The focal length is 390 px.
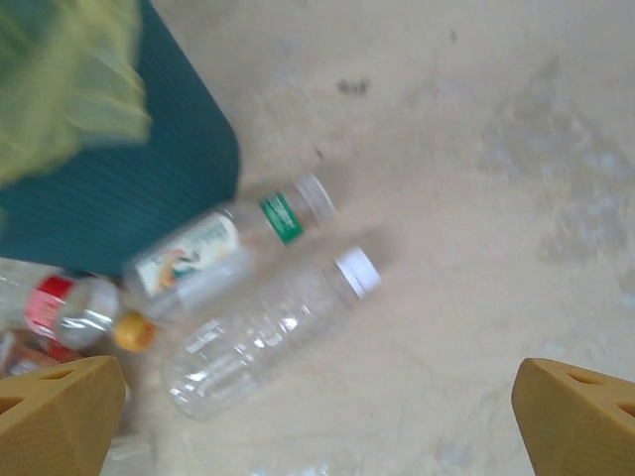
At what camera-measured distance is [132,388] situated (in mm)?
330

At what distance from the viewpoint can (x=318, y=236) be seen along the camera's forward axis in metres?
0.33

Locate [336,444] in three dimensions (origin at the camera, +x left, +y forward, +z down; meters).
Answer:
(-0.016, 0.278, 0.150)

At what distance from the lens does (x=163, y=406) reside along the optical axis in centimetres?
31.9

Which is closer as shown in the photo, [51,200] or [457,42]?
[51,200]

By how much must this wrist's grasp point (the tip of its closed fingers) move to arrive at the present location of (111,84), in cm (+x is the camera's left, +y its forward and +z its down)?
(8.3, 6.3, -9.5)

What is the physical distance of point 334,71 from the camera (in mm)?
378

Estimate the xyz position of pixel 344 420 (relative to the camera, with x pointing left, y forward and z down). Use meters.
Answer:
(-0.021, 0.281, 0.134)

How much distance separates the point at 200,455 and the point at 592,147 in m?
0.38

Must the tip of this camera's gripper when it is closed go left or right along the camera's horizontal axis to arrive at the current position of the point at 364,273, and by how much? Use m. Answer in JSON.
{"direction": "right", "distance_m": 0.033}

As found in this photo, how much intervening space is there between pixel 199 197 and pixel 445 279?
200 mm

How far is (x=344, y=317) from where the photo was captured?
303 millimetres

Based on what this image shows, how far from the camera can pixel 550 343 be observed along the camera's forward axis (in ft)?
0.86

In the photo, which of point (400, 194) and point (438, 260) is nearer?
point (438, 260)

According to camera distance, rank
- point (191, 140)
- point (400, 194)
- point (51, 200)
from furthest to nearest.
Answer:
point (400, 194), point (191, 140), point (51, 200)

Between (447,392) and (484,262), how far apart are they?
3.83 inches

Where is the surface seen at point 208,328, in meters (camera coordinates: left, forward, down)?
(0.073, 0.268, 0.064)

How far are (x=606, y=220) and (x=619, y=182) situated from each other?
3.1cm

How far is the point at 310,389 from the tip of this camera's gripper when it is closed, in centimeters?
21.7

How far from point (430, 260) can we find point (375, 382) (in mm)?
100

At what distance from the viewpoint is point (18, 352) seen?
1.044 feet

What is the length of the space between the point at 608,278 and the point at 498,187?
9.6cm

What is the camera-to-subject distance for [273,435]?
11.43 inches

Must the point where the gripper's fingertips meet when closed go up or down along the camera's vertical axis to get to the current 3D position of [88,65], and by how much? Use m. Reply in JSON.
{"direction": "up", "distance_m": 0.101}

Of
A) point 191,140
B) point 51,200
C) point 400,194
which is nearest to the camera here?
point 51,200

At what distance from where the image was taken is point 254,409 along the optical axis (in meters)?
0.30
